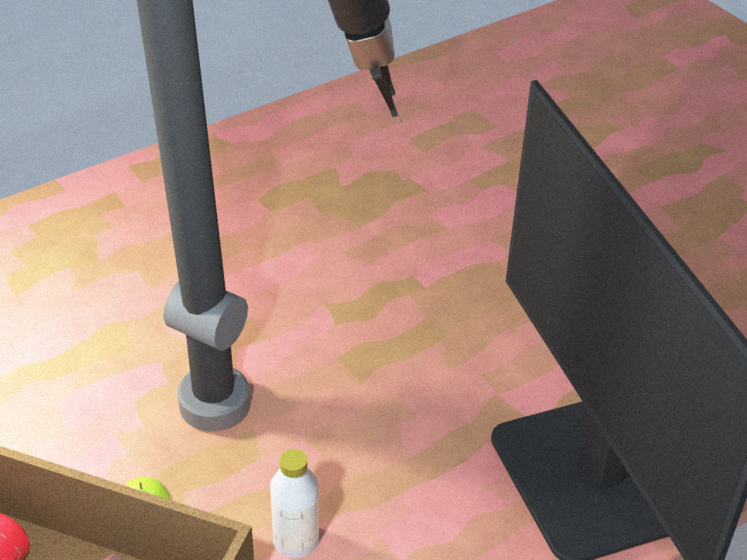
Q1. Distance of the bottle at [295, 506] from the lens, in feet? Number only.
A1. 4.5

Q2. Hey, which is nearer the camera, pixel [545, 351] or pixel [130, 481]?
A2. pixel [130, 481]

Q3. Which one is farther, camera-wise: pixel [140, 50] or pixel [110, 515]?
A3. pixel [140, 50]

Q4. How far from the camera would you say pixel [180, 192] is, in feet? Number only.
A4. 4.4

Q5. Is the monitor at [620, 365] less than 3ft out from the lens? True or false?
A5. False.

